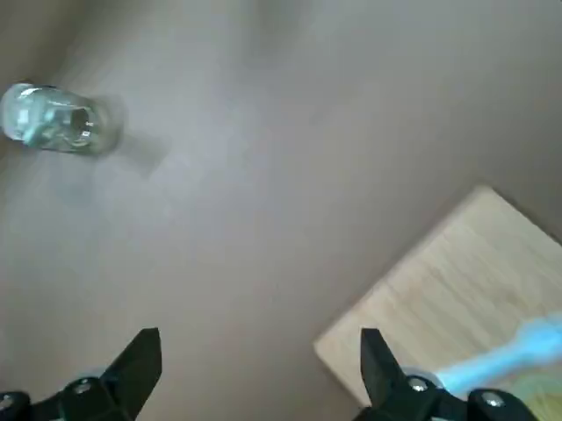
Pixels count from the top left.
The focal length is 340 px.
Checking: how far is the spot at pixel (69, 128) from my camera right now?
A) 30.5 in
B) 18.1 in
B

Pick the farther one: the spot at pixel (475, 44) or the spot at pixel (467, 403).
A) the spot at pixel (467, 403)
B) the spot at pixel (475, 44)
B

From the camera's point of view, is the spot at pixel (174, 262) or the spot at pixel (32, 50) farther away?
A) the spot at pixel (174, 262)
B) the spot at pixel (32, 50)
B

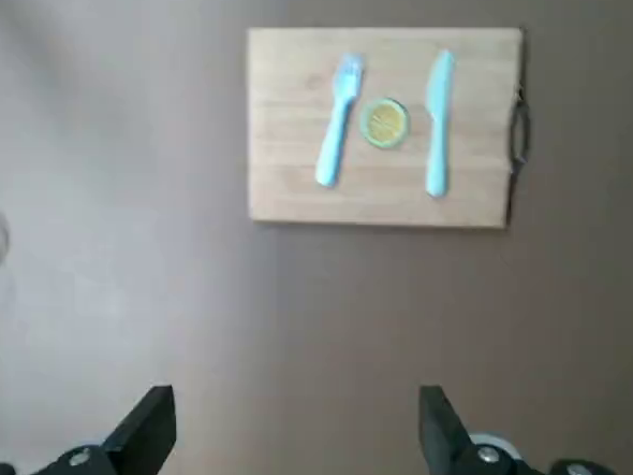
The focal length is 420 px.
Checking: how far is the spot at pixel (249, 19) from my camera right now?
A) 103.4 in
B) 60.9 in
C) 35.8 in
D) 21.1 in
D

Pick the farther one: the spot at pixel (452, 80) or the spot at pixel (335, 451).
A) the spot at pixel (452, 80)
B) the spot at pixel (335, 451)
B

From the camera's point of view, is the spot at pixel (462, 26) or the spot at pixel (163, 330) farther away?
A) the spot at pixel (462, 26)
B) the spot at pixel (163, 330)
B

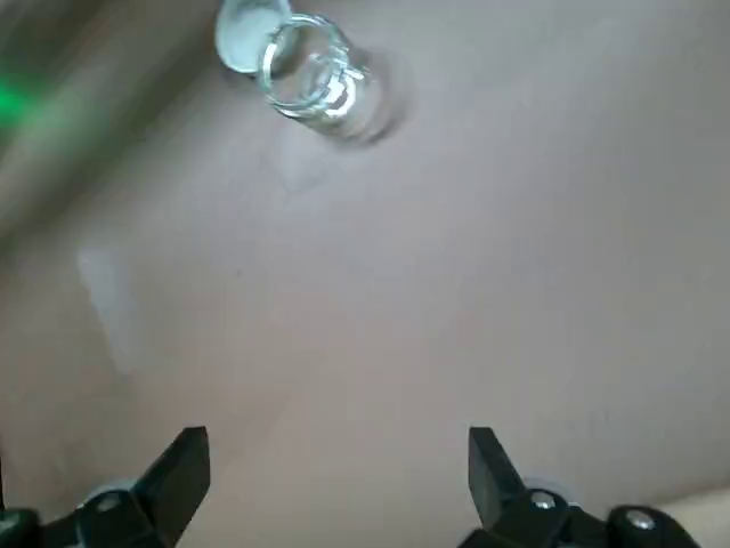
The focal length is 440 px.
Checking: how far is the spot at pixel (675, 75) from my camera right now?
A) 2.2 in
B) 7.0 in
C) 3.9 in
D) 12.4 in
D

Pick the farther one: the spot at pixel (289, 256) or the spot at pixel (514, 232).
A) the spot at pixel (289, 256)
B) the spot at pixel (514, 232)
A

From the camera's point of view, is the spot at pixel (537, 249) or the spot at pixel (40, 393) farther away?
A) the spot at pixel (40, 393)
B) the spot at pixel (537, 249)
A

